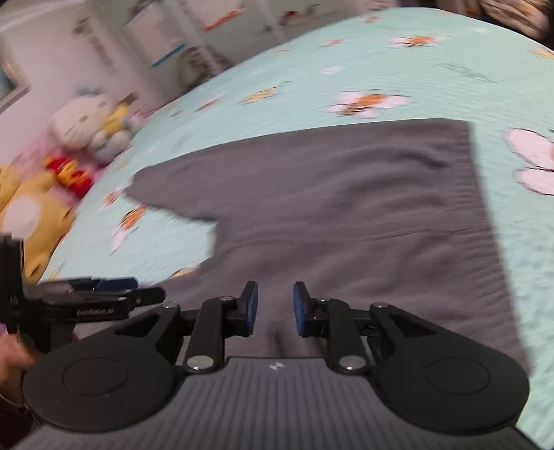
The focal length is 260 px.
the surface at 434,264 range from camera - 15.3 centimeters
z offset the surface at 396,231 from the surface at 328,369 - 13.2 centimeters
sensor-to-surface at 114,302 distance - 18.5 centimeters
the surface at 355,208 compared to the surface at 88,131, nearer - the surface at 355,208
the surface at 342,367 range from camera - 5.2 centimeters
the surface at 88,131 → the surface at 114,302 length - 146.8 centimeters
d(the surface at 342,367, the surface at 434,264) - 13.8 centimeters
